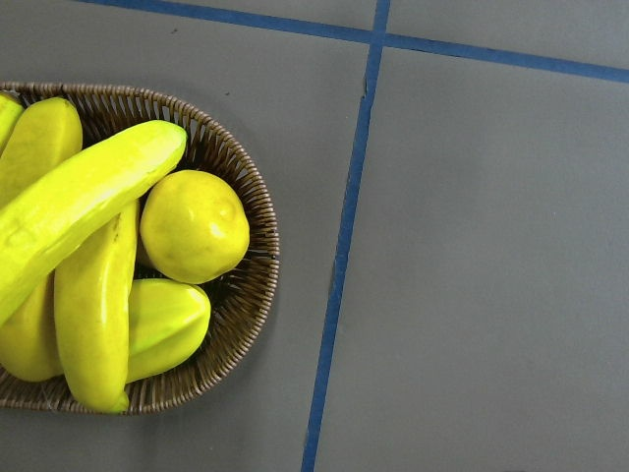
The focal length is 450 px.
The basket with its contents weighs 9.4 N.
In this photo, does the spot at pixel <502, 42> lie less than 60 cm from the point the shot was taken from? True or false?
true
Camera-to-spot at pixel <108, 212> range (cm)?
25.3
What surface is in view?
A grey surface with blue lines
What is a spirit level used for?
A spirit level is used to check whether a surface is level or upright.
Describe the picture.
A brown wicker basket holding yellow fruit, one round and several long, sits on a grey surface marked with blue lines.
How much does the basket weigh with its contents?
It weighs 9.4 N with its contents.
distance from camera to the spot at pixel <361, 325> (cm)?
36.0
